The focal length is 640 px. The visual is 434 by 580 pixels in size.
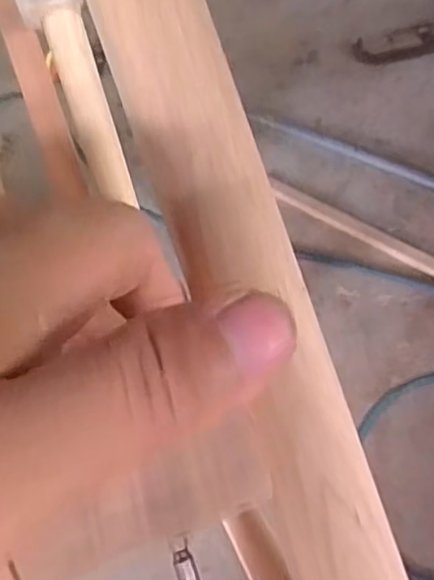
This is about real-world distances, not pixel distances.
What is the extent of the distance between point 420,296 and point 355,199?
265 mm

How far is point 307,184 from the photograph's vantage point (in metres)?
1.26

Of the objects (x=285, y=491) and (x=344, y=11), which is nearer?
(x=285, y=491)

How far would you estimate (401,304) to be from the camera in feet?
3.35

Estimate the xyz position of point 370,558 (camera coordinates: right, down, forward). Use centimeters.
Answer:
(4.8, 8.3, 20.4)

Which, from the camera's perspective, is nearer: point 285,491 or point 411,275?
point 285,491

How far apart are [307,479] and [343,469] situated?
0.01m

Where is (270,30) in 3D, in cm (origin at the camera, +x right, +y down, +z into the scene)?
(13.3, -64.6, 152.9)

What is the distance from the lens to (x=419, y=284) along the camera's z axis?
1046 mm

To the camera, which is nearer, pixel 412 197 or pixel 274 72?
pixel 412 197

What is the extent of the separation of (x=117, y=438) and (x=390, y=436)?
80.4 centimetres

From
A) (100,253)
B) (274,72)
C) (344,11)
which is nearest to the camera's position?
(100,253)

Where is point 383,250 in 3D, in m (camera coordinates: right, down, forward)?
(0.285, -0.068, 1.074)

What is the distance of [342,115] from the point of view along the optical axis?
1.35m

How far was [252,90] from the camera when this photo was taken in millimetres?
1417

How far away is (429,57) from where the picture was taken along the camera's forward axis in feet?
4.66

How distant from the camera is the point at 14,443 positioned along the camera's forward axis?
10.3cm

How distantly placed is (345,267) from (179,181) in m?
0.92

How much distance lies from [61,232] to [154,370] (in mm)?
44

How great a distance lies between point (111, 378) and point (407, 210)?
43.98 inches

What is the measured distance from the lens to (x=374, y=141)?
1.29m

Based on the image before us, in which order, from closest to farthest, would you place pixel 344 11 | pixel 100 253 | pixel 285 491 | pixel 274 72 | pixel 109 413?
pixel 109 413
pixel 100 253
pixel 285 491
pixel 274 72
pixel 344 11

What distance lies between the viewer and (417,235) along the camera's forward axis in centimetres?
110.5
